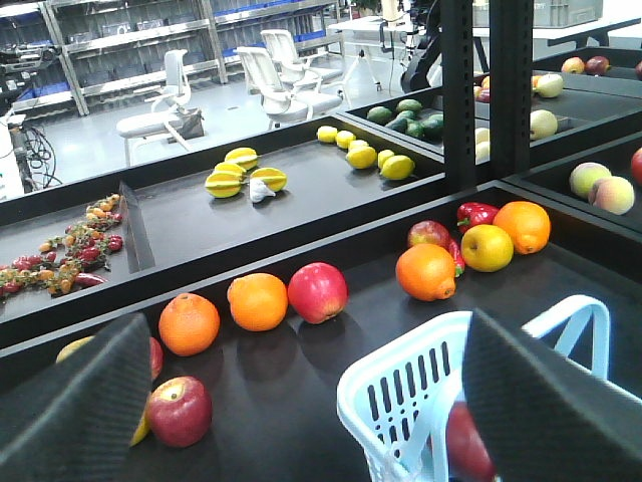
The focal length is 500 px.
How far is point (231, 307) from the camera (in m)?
0.78
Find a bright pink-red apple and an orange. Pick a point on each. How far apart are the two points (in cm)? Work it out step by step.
Bright pink-red apple: pixel (317, 288), depth ≈ 75.3 cm
Orange: pixel (191, 320), depth ≈ 74.0 cm
Difference in the image plane ≈ 19.3 cm
Depth difference = 75.3 - 74.0 = 1.3 cm
Straight-line distance = √(difference in the image plane² + depth difference²) = √(19.3² + 1.3²) = 19.3 cm
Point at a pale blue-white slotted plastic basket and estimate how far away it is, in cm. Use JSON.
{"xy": [397, 394], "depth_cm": 52.7}
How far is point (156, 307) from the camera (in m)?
0.80
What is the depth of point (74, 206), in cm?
144.4
